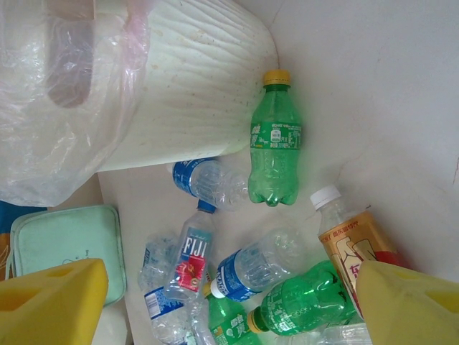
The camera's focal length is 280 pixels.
In image terms, the vertical direction the green bottle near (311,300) must move to reach the white cap near (328,193) is up.
From the white cap near (328,193), the jaws are off to the left as seen in the photo.
To line up with the green bottle, the gripper should sidestep right.
